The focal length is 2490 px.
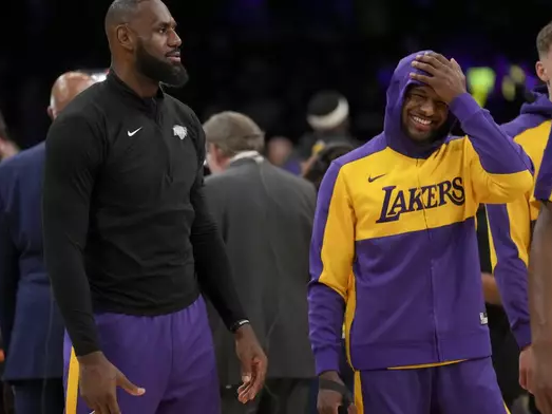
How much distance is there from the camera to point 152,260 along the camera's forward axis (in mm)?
6309

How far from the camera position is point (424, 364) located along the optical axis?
6.65 m

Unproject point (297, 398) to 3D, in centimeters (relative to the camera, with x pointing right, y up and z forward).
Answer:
(9, -78, 1013)

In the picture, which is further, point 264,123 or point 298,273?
point 264,123

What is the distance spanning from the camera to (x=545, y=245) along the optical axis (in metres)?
4.80

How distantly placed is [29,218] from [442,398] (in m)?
2.75

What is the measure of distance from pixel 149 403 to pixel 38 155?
298cm

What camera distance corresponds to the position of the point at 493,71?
73.7 feet

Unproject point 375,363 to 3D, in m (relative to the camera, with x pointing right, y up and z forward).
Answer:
(0.27, -0.42, 6.73)

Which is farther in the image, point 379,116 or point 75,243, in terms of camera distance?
point 379,116

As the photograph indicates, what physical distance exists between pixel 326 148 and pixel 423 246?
4.14 metres

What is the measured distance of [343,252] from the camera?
688 cm

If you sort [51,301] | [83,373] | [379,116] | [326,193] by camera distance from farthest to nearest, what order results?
[379,116]
[51,301]
[326,193]
[83,373]

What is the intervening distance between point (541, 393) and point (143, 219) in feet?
6.08

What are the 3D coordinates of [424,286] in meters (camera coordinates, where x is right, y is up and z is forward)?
(0.40, -0.21, 6.71)

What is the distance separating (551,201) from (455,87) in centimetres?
193

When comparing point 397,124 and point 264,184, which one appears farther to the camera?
point 264,184

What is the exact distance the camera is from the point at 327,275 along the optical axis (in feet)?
22.6

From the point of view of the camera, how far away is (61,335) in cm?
892

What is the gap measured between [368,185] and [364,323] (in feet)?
1.25

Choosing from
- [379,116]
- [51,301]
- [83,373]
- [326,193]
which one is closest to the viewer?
[83,373]

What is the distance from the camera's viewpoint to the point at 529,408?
10677mm

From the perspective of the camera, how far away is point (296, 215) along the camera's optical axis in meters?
9.98
